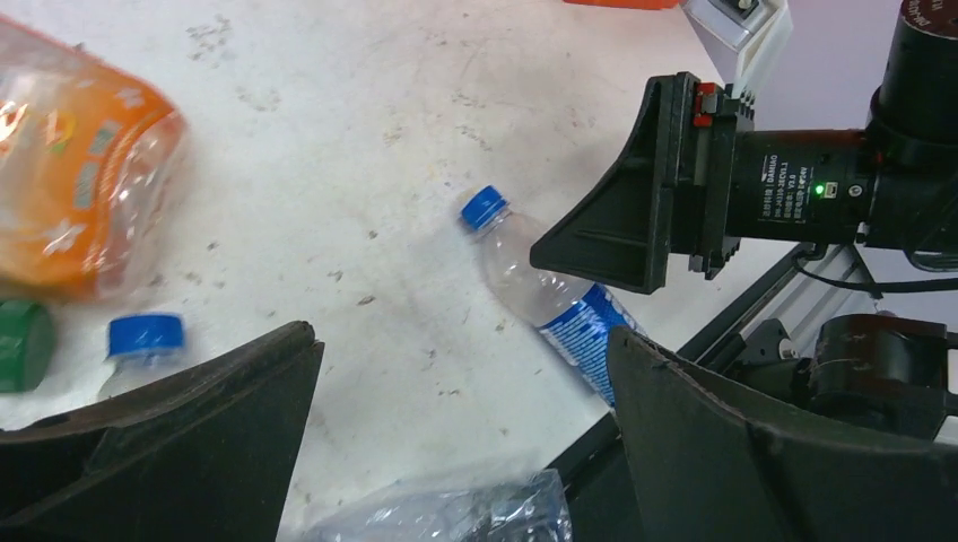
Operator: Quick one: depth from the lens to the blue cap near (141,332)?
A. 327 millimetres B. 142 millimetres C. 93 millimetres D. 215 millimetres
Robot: D. 215 millimetres
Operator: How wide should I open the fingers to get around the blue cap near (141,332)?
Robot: 16 millimetres
